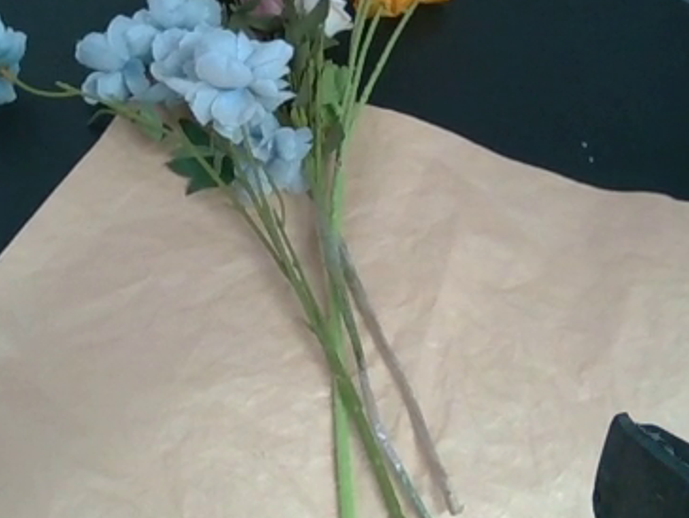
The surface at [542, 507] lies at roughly 40 cm from the camera.
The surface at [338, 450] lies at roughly 40 cm from the camera.
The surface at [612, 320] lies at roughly 46 cm from the camera.
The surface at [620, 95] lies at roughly 59 cm from the camera.
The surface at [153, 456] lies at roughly 38 cm from the camera.
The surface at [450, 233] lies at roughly 49 cm from the camera.
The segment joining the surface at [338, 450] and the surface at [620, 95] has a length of 37 cm.
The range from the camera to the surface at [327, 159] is 49 cm.
